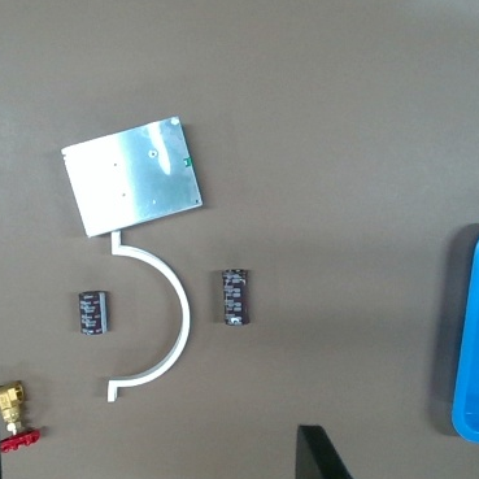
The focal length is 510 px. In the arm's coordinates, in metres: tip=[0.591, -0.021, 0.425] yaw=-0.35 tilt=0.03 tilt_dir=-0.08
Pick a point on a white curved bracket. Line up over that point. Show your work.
White curved bracket: pixel (125, 251)
Where the gripper would land: (160, 286)
Gap right in the image ≈ -0.038 m
Gap up in the image ≈ 0.045 m
Image right, in the arm's axes = (cos(yaw), sin(yaw)) = (cos(-0.35), sin(-0.35)) = (0.939, -0.343)
Image up, in the arm's axes = (-sin(yaw), cos(yaw)) = (0.343, 0.939)
Move = gap right × image right + gap up × image up = -0.038 × (0.939, -0.343) + 0.045 × (0.343, 0.939) = (-0.020, 0.055) m
Target = tip + move = (0.591, -0.021) + (-0.020, 0.055) = (0.571, 0.034) m
Distance to move = √((-0.020)² + 0.055²) = 0.059 m
Lined up already (within 0.02 m)? 0.059 ≥ 0.02, so no
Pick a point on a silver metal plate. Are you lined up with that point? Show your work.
Silver metal plate: pixel (133, 175)
Where the gripper would land: (160, 286)
Gap right in the image ≈ -0.026 m
Gap up in the image ≈ 0.126 m
Image right, in the arm's axes = (cos(yaw), sin(yaw)) = (cos(-0.35), sin(-0.35)) = (0.939, -0.343)
Image up, in the arm's axes = (-sin(yaw), cos(yaw)) = (0.343, 0.939)
Move = gap right × image right + gap up × image up = -0.026 × (0.939, -0.343) + 0.126 × (0.343, 0.939) = (0.019, 0.127) m
Target = tip + move = (0.591, -0.021) + (0.019, 0.127) = (0.610, 0.106) m
Distance to move = √(0.019² + 0.127²) = 0.128 m
Lined up (within 0.02 m)? 0.128 ≥ 0.02, so no
